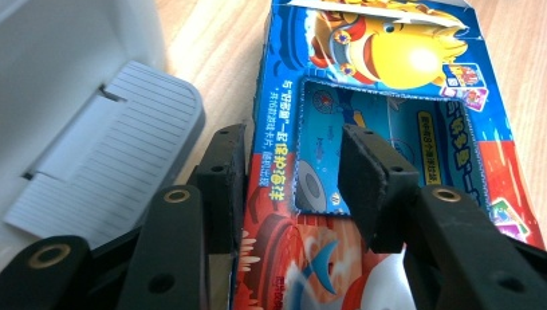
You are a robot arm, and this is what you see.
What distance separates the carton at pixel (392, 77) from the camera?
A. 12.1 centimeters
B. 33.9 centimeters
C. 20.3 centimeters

A. 12.1 centimeters

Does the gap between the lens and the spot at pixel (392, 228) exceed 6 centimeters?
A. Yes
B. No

A. Yes

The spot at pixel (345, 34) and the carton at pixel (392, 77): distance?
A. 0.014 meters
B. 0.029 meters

B. 0.029 meters

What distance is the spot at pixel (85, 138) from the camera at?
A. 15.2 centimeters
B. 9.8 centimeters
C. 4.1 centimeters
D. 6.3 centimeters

B. 9.8 centimeters

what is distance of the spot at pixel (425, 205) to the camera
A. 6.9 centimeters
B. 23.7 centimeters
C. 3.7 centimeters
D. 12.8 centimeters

A. 6.9 centimeters

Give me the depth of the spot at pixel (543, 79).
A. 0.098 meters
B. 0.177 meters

B. 0.177 meters

